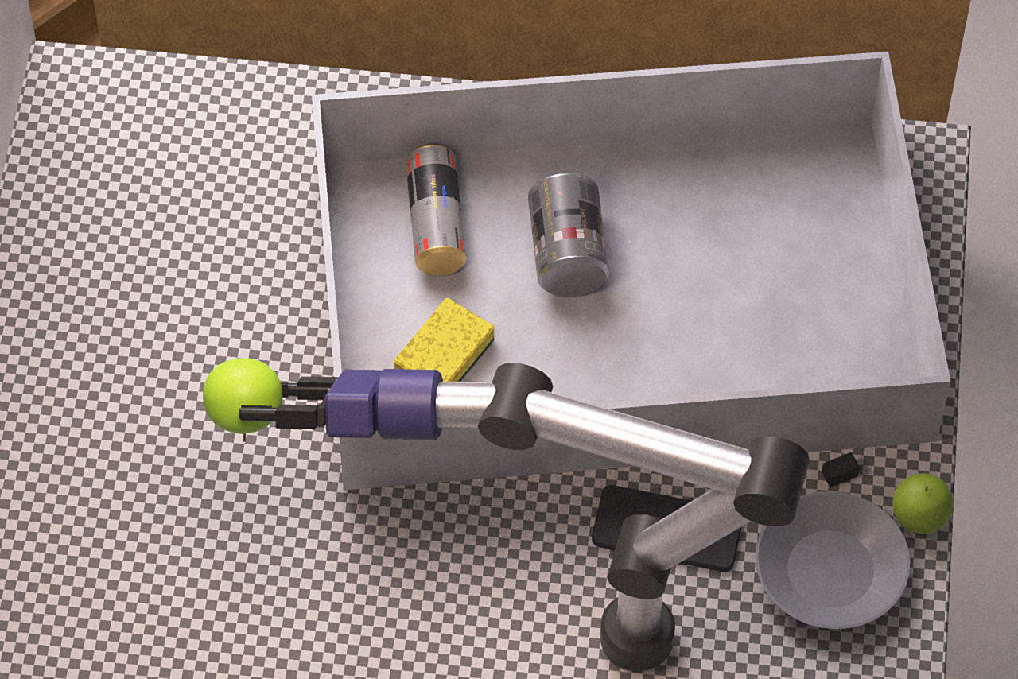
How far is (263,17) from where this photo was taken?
4116 mm

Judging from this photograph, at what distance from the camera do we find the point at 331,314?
335.8cm

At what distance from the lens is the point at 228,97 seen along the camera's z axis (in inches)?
143.32

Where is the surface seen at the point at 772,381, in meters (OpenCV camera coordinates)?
(0.269, 0.043, 3.456)

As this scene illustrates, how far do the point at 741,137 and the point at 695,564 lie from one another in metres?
0.516

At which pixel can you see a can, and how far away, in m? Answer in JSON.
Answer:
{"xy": [568, 234], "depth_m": 3.459}

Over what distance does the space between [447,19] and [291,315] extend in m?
0.700

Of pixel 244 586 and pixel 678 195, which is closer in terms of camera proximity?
pixel 244 586

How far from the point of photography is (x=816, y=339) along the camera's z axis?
137.09 inches

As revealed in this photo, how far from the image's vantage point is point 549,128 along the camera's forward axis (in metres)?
3.576

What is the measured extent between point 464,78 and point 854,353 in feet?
2.894

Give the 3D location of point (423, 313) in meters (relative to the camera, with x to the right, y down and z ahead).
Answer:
(-0.088, -0.027, 3.496)

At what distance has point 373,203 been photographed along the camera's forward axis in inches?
140.43

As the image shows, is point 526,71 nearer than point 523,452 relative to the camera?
No

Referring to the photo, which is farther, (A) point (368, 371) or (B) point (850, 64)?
(B) point (850, 64)

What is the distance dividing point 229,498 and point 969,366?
1265mm

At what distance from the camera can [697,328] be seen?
348.8 centimetres

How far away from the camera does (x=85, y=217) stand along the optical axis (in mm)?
3560
